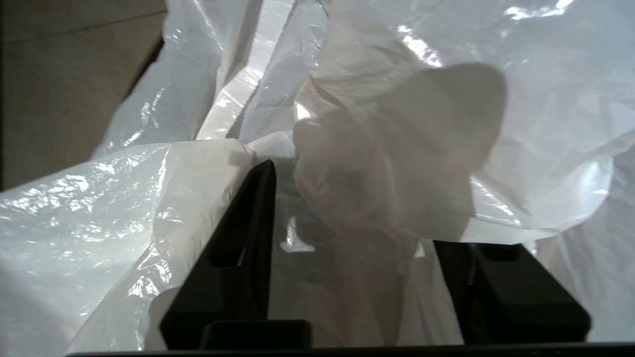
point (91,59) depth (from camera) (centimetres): 42.8
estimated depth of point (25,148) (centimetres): 43.6
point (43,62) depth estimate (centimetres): 43.9
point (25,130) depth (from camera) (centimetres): 43.7
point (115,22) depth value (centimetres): 42.5
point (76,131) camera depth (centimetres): 42.6
